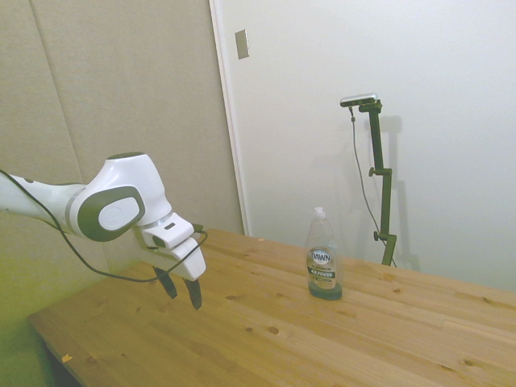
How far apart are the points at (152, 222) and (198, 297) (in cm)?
19.4
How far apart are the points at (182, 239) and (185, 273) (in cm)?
7.2
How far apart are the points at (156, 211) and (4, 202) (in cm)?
23.2
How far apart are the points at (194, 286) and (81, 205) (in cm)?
27.5
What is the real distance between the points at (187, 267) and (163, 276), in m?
0.152
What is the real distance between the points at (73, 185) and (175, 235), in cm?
21.2
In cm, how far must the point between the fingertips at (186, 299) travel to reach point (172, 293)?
4.1
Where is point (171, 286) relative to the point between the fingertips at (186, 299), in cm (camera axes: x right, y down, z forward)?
-3.9, -2.4, 1.5
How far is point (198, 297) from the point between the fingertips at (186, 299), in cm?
5.5
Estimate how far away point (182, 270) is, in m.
0.613
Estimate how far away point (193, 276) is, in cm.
59.8
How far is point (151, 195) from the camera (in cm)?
58.3
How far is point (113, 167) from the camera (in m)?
0.551
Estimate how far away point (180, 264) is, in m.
0.608
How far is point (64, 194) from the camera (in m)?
0.562
